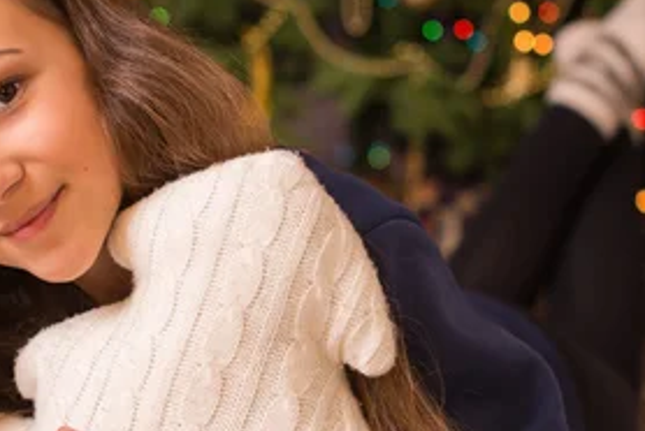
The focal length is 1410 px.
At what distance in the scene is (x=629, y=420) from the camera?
58.6 inches

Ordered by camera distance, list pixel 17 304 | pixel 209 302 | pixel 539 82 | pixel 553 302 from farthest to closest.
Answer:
pixel 539 82
pixel 553 302
pixel 17 304
pixel 209 302

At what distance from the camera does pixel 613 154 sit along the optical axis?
172 centimetres

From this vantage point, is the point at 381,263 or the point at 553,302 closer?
the point at 381,263

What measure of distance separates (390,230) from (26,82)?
25 centimetres

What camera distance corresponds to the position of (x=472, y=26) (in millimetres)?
2570

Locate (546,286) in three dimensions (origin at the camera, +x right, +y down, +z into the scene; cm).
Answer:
(27, 8, 170)

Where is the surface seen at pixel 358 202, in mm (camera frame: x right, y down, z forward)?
(24, -8, 943)

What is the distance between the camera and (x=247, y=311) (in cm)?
80

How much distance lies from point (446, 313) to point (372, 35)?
5.78ft

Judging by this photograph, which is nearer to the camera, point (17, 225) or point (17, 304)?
point (17, 225)

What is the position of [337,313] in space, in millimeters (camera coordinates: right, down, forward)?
(9, 58, 828)

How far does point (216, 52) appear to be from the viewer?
8.12 feet

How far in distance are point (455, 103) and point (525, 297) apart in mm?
818

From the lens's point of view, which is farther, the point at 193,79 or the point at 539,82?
the point at 539,82

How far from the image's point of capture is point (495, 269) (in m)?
1.63

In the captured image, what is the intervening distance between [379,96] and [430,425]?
171cm

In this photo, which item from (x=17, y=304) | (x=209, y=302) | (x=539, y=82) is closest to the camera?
(x=209, y=302)

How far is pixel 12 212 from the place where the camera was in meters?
0.81

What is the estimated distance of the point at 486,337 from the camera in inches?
36.2

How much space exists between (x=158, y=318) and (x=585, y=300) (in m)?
0.91

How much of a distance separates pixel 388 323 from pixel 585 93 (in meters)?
0.95

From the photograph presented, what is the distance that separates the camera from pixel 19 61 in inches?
32.2
